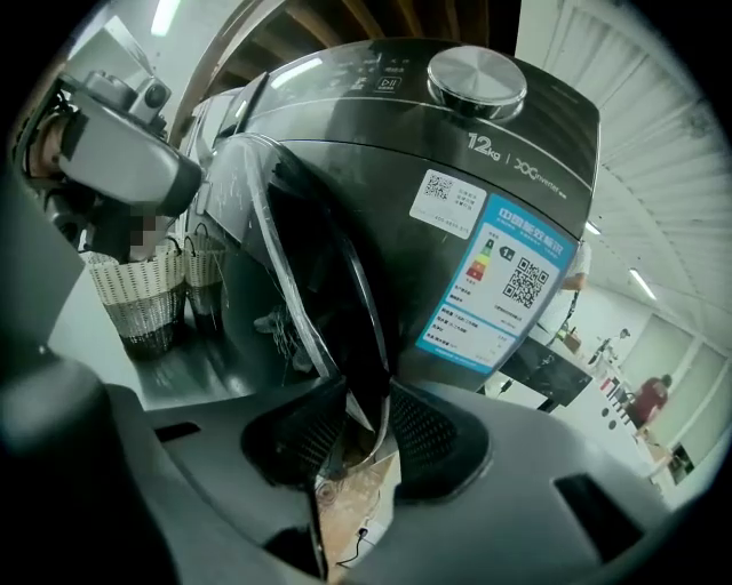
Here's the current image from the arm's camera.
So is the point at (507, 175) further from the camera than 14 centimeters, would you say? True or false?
false

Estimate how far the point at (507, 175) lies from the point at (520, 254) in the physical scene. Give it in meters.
0.049 meters

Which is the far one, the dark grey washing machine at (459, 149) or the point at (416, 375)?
the point at (416, 375)

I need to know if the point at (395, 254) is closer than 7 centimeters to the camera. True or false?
false

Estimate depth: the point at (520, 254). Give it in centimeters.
8.4 centimeters

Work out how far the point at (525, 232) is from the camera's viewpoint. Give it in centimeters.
8.0 centimeters

